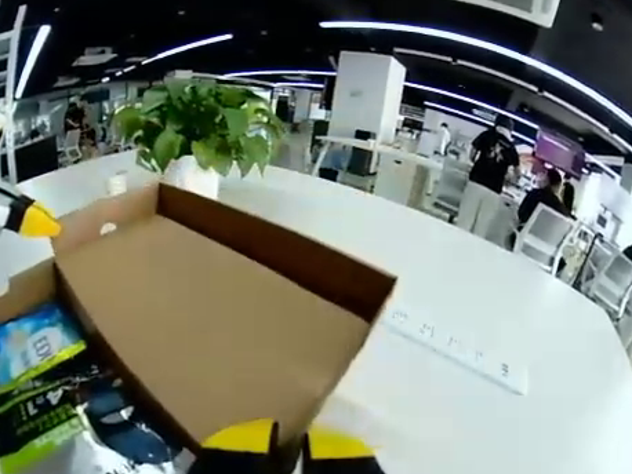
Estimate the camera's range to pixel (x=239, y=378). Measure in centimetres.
13.4 cm.
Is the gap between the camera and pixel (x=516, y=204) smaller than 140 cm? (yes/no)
No.
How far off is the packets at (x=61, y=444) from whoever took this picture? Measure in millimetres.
83 mm.
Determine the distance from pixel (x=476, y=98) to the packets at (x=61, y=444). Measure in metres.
7.048 m.
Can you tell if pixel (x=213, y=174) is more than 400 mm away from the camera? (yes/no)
Yes.
